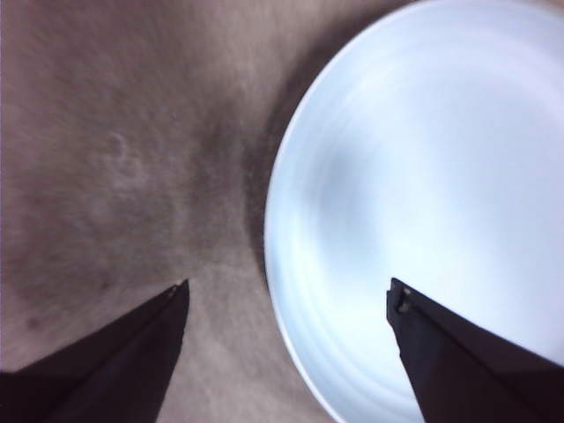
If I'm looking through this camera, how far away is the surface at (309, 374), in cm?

approx. 15.8 centimetres

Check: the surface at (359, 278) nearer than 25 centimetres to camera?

yes

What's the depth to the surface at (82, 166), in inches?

approx. 6.2 inches

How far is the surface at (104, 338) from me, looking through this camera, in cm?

approx. 9.2 centimetres

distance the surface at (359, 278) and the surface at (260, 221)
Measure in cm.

approx. 5.1 centimetres

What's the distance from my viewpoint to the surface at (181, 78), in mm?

approx. 165 millimetres

